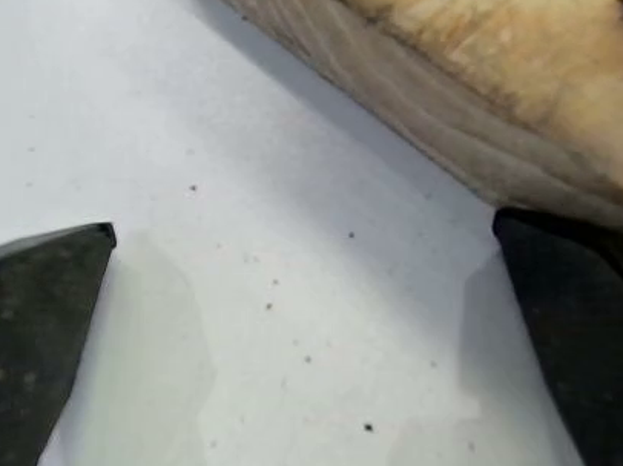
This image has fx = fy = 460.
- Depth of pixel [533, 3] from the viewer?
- 3.5 inches
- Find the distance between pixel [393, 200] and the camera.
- 4.3 inches
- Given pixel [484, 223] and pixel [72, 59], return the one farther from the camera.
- Pixel [72, 59]
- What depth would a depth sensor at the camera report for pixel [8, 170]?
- 4.5 inches
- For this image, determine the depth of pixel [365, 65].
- 4.1 inches
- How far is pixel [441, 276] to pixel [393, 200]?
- 0.8 inches
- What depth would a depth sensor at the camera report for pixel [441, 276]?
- 4.0 inches
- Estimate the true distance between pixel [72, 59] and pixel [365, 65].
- 3.5 inches
